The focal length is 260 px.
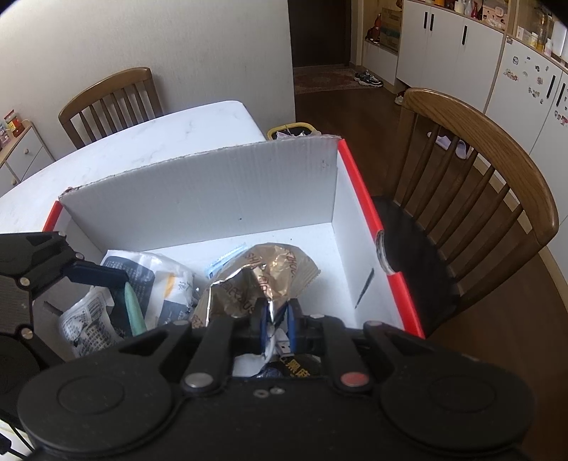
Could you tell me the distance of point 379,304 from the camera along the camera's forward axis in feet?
0.503

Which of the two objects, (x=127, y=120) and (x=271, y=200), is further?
(x=127, y=120)

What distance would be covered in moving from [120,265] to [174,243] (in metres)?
0.077

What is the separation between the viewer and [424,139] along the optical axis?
1592mm

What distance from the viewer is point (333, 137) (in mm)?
192

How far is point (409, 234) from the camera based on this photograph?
2.134ft

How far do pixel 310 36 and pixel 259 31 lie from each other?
1.790 meters

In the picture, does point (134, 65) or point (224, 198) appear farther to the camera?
point (134, 65)

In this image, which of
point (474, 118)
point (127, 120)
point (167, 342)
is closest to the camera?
point (167, 342)

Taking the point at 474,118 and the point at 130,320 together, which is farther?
the point at 474,118

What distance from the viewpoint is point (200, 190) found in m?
0.223

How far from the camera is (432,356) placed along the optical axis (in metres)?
0.060

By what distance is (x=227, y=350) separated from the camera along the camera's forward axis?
0.073 metres

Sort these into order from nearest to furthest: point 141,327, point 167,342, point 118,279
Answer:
point 167,342 → point 141,327 → point 118,279

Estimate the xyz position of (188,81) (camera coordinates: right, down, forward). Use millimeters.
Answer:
(-391, -700, 944)

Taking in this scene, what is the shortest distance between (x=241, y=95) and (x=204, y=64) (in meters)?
0.236

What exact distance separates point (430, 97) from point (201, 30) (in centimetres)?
90.1

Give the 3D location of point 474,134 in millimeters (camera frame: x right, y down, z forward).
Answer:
(406, -226, 403)

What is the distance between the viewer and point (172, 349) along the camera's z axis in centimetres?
7.0

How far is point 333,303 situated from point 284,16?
115.4 cm

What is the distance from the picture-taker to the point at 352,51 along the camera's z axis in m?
2.255

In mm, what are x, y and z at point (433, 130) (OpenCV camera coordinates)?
(366, -265, 504)

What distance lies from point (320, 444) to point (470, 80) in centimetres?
196.3
